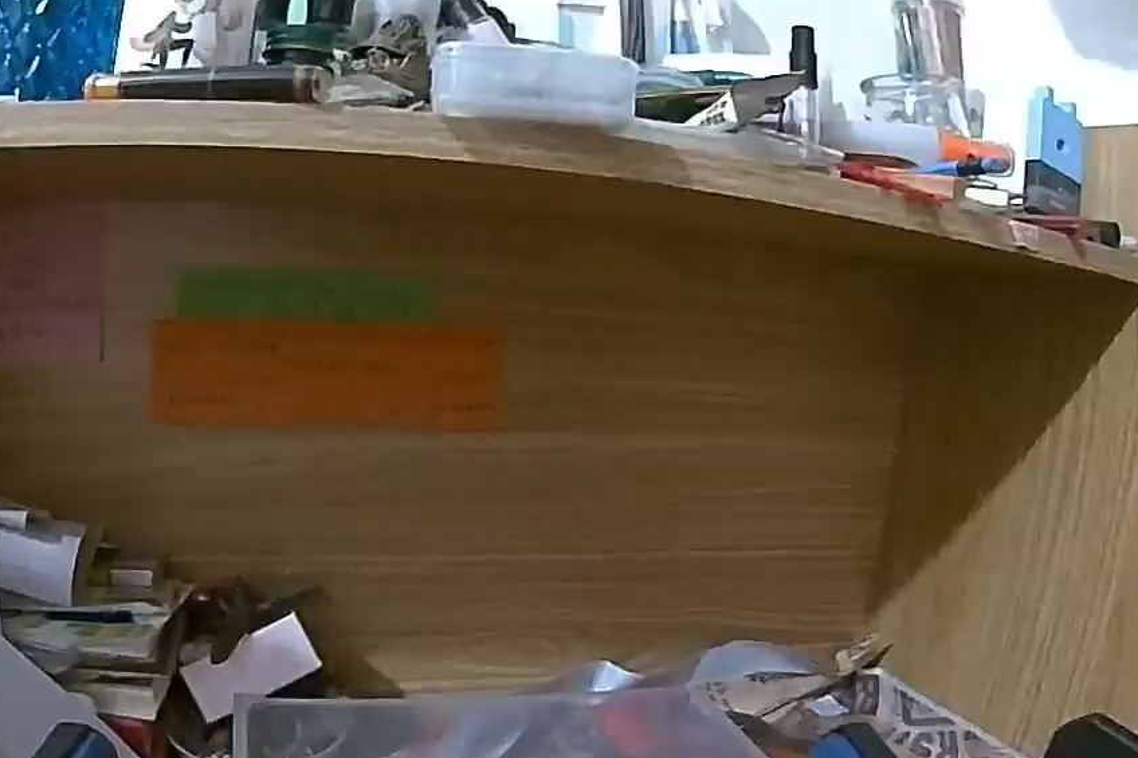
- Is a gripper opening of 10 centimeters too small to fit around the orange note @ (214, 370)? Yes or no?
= no
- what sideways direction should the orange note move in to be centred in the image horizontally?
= right
